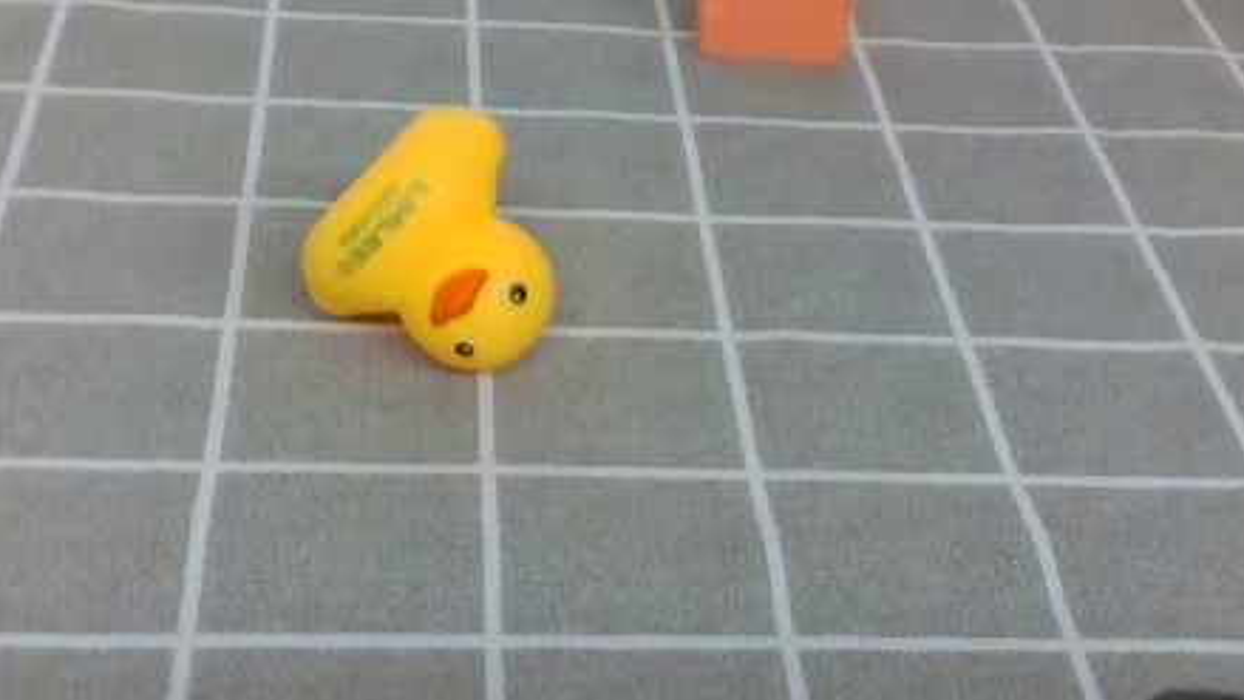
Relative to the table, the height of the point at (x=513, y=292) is 2.1 cm.
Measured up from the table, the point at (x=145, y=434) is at 0.0 cm.
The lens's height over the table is 21.7 cm.
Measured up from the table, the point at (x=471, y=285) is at 2.5 cm.
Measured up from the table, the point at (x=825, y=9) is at 1.6 cm.
